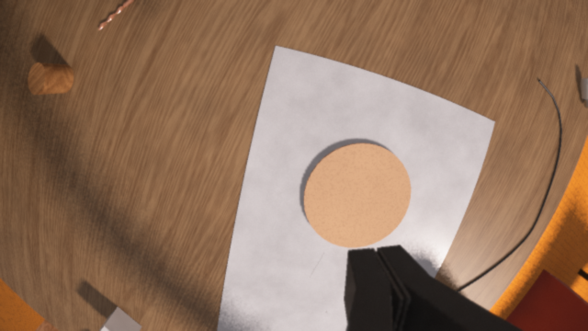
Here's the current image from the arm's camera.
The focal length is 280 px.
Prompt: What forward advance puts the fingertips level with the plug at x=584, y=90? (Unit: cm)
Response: 13.3 centimetres

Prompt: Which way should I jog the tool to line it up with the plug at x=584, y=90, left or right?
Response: right

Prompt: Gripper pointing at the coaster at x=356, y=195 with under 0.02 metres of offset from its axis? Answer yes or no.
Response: no

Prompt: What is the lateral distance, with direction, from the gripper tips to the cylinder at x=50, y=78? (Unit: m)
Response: 0.258 metres to the left

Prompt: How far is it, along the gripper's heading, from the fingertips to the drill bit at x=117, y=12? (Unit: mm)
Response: 158 millimetres

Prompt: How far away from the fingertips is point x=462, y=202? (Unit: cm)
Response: 22.1 centimetres

